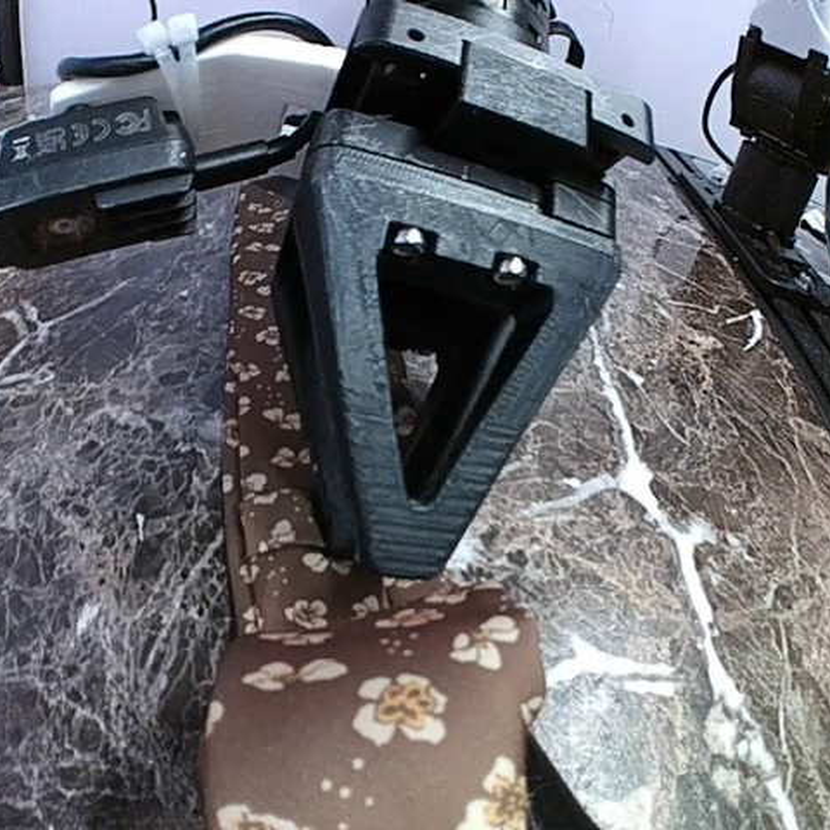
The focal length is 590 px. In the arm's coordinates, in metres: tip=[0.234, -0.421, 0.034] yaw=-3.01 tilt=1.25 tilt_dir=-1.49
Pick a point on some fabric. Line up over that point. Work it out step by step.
Fabric: at (377, 701)
Spot straight below the gripper: (405, 732)
Offset right in the image ≈ -0.009 m
Offset up in the image ≈ -0.008 m, ignoring height (the point only appears above the landing spot because of the viewpoint)
Image right, in the arm's axes = (cos(yaw), sin(yaw)) = (cos(-3.01), sin(-3.01)) = (-0.991, -0.131)
Image up, in the arm's axes = (-sin(yaw), cos(yaw)) = (0.131, -0.991)
Move = offset right × image right + offset up × image up = -0.009 × (-0.991, -0.131) + (-0.008) × (0.131, -0.991) = (0.008, 0.009) m
Goal = tip + move = (0.234, -0.421) + (0.008, 0.009) = (0.242, -0.412) m
Length of the move = √(0.008² + 0.009²) = 0.012 m
Lined up before the move (within 0.02 m)? 0.012 < 0.02, so yes
